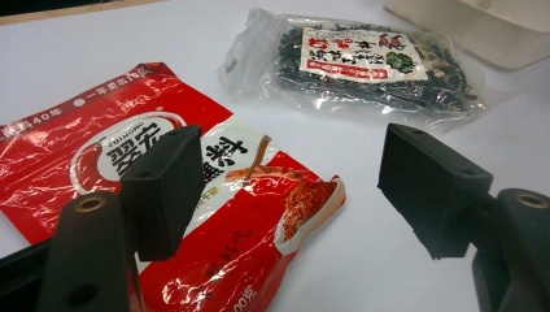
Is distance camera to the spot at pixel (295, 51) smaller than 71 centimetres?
yes
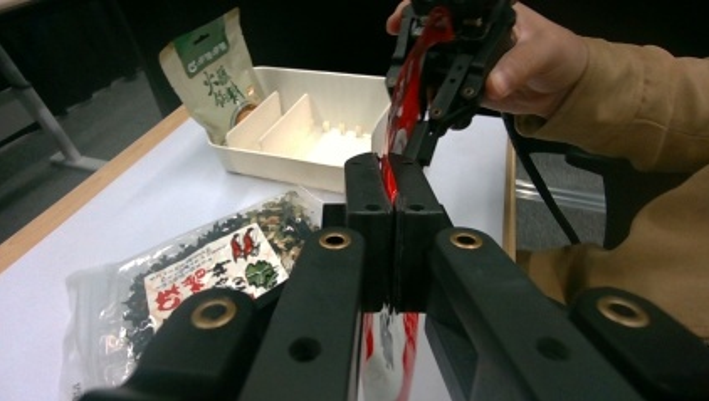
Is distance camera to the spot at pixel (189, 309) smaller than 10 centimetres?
yes
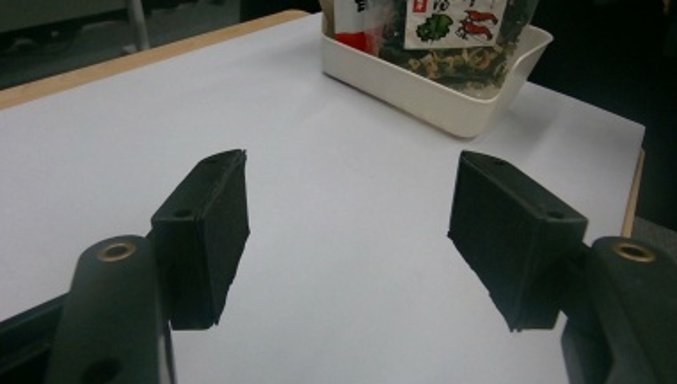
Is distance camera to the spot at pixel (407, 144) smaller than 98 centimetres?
yes
